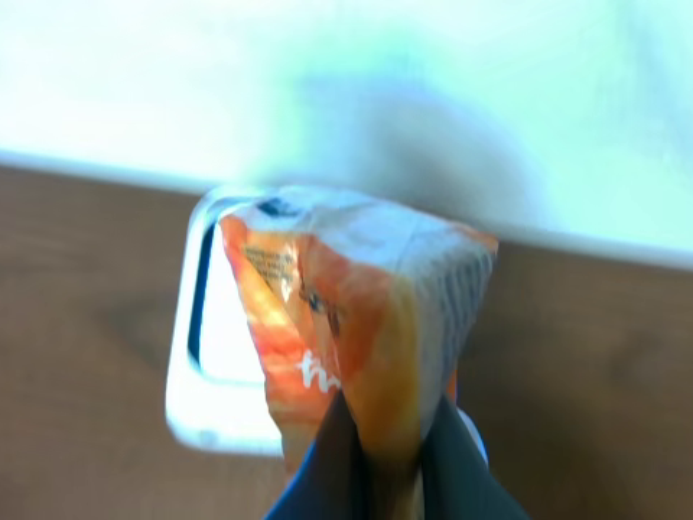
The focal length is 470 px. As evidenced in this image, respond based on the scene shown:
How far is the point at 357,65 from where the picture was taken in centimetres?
23.6

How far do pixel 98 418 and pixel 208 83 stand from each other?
0.199 m

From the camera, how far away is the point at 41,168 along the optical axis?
350 millimetres

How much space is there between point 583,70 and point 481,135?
63 mm

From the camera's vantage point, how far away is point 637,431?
0.942 feet

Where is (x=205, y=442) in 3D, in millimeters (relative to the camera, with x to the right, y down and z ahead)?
(-78, 102, 267)

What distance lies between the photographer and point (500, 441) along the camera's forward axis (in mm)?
281

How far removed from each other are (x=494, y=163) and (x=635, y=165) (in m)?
0.084

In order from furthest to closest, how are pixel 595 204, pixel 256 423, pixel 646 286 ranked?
pixel 646 286 → pixel 595 204 → pixel 256 423

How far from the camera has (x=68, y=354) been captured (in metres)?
0.292

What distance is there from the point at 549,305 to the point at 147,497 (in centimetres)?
27.6

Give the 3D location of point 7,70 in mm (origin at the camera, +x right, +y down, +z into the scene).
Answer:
(-187, -106, 273)

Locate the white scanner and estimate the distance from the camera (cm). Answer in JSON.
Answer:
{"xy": [220, 360], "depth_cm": 22.8}

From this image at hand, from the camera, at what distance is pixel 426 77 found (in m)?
0.235

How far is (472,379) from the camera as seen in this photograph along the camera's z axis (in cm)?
29.8

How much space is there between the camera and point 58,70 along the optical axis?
0.267 m

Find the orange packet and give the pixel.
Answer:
(355,332)

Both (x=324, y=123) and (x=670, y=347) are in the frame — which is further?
(x=670, y=347)

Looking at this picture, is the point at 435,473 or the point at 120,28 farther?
the point at 120,28
